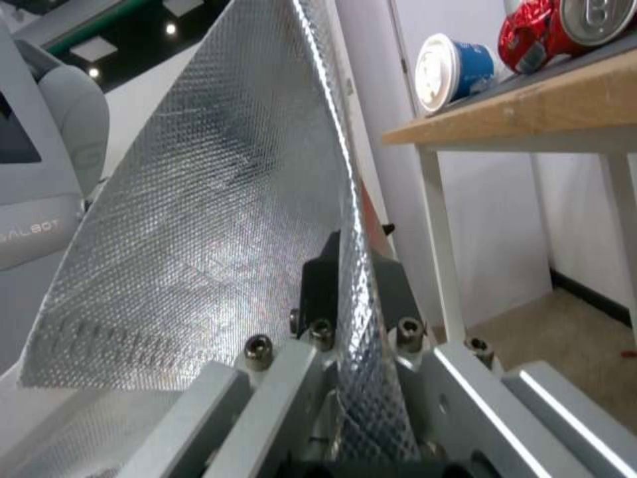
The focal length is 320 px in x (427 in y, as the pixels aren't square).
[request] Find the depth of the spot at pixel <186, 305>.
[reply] 18.0 cm
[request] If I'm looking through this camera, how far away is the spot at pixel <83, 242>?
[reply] 16.0 cm
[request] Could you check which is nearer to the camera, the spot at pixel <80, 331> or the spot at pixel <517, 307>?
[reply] the spot at pixel <80, 331>
